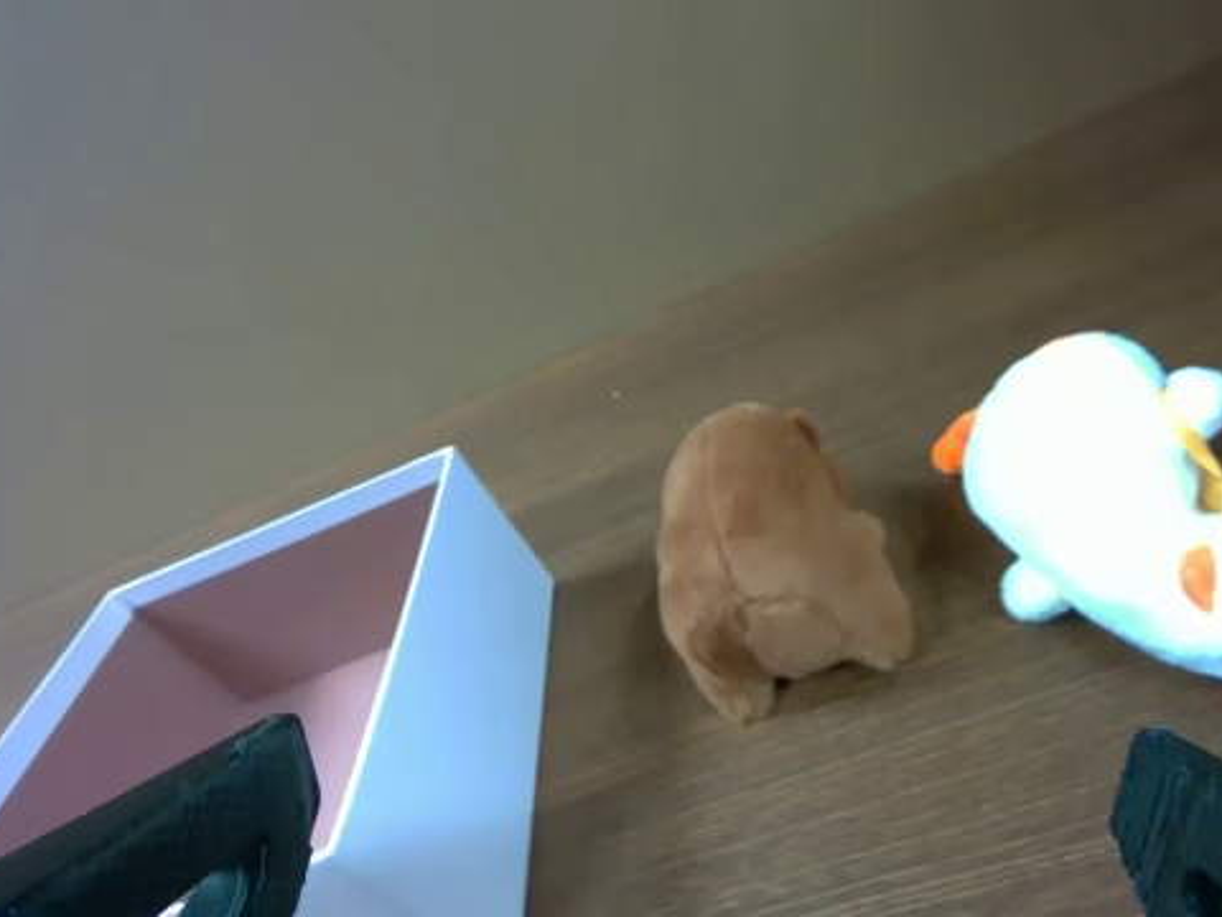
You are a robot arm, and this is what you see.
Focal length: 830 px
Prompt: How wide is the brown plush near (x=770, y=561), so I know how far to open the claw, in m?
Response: 0.081 m.

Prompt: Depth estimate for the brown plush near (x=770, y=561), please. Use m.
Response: 0.260 m.

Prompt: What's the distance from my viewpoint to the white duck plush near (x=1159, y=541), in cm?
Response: 23.8 cm.

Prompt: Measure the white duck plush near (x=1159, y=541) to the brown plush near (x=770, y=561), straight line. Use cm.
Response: 11.4 cm.

